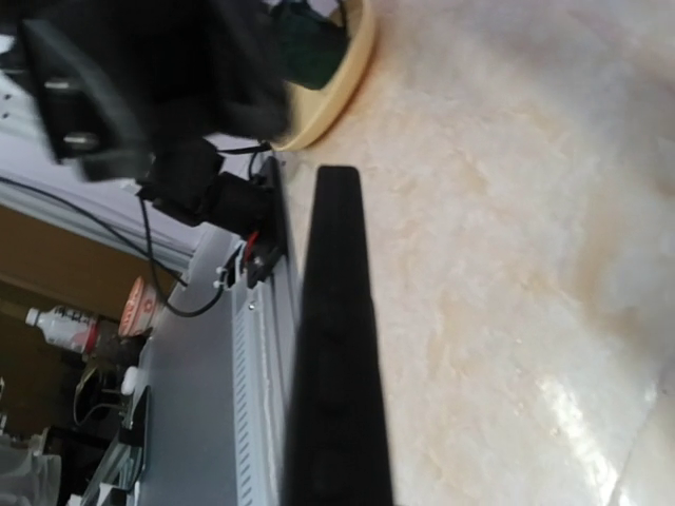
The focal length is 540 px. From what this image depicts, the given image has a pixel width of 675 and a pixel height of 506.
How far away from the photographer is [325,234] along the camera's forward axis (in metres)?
0.100

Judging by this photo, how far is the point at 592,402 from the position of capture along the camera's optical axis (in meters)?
0.193

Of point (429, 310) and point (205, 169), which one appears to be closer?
point (429, 310)

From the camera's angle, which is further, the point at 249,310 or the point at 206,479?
the point at 249,310

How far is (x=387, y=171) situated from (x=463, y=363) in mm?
189

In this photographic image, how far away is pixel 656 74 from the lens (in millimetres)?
217

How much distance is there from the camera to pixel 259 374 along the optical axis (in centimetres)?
47.0

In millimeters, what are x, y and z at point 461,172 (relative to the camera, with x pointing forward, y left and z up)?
(326, -80, 50)

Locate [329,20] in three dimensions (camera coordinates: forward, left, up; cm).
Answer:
(58.8, 0.3, 26.7)

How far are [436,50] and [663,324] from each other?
306mm

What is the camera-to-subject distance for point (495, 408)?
235mm

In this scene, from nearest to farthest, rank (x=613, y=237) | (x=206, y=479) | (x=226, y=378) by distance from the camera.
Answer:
1. (x=613, y=237)
2. (x=206, y=479)
3. (x=226, y=378)

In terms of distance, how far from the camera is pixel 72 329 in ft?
3.113

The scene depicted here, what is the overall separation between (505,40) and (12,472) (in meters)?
2.868

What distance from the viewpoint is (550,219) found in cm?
24.7

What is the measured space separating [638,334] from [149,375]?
0.822 metres

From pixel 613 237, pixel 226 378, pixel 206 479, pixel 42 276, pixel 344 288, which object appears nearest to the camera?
pixel 344 288

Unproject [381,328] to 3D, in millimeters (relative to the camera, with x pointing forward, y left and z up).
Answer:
(339, -31, -48)

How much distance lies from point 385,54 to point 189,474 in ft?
1.558

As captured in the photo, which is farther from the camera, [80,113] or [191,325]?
[191,325]

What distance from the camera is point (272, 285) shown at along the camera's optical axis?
0.530m

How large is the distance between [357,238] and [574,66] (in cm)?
23.2

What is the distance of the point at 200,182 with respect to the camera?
1.810ft
